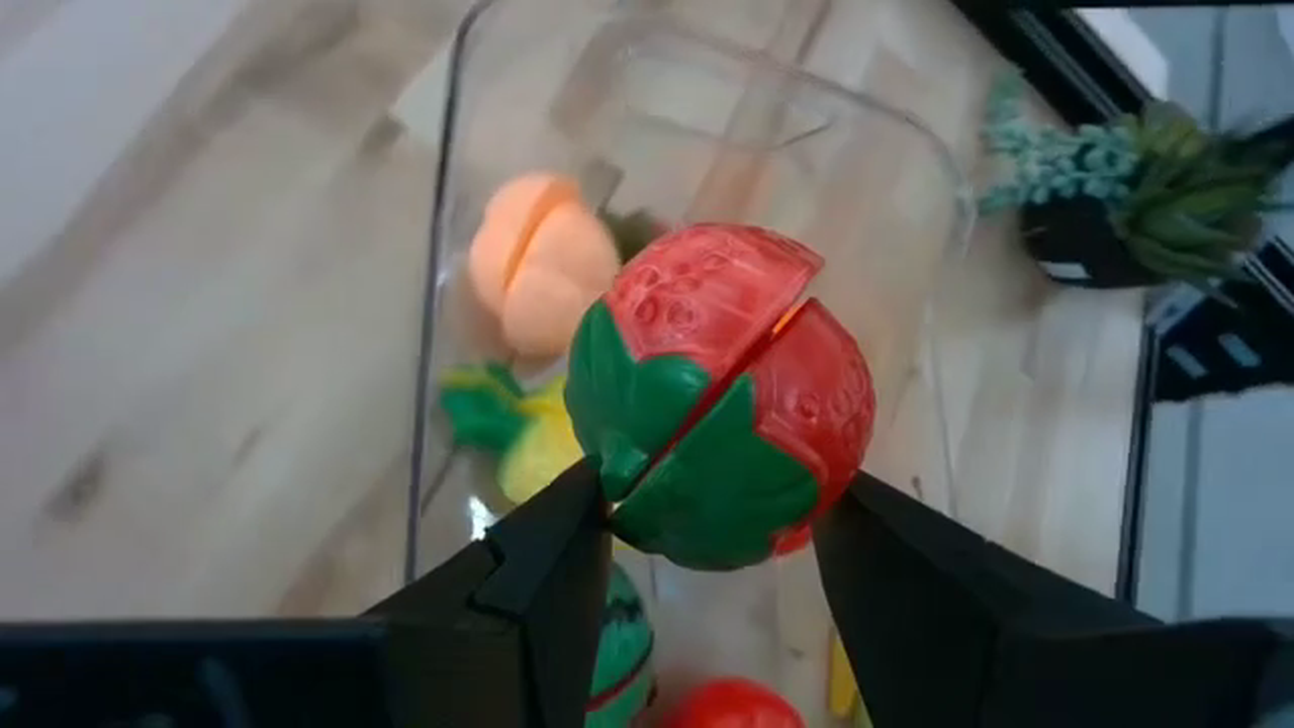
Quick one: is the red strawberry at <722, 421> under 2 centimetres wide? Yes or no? no
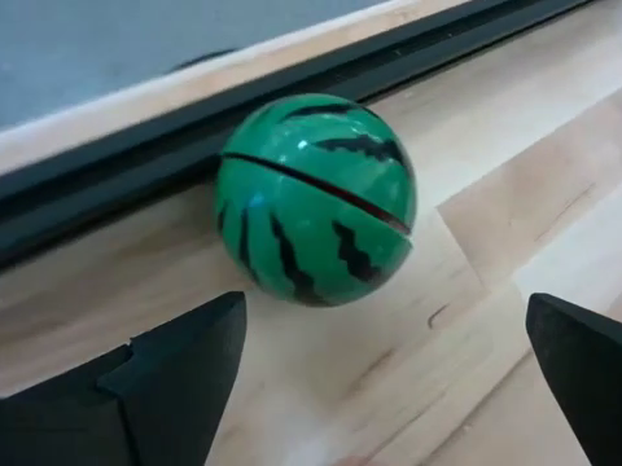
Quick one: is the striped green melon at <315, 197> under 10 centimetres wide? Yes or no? yes
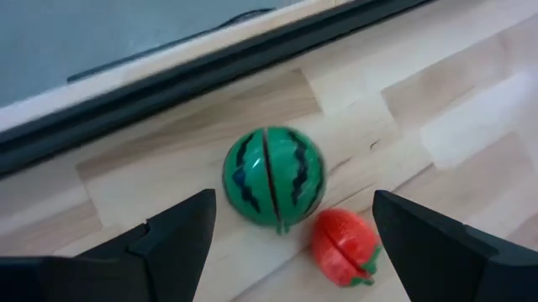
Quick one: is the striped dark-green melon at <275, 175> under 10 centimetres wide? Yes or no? yes
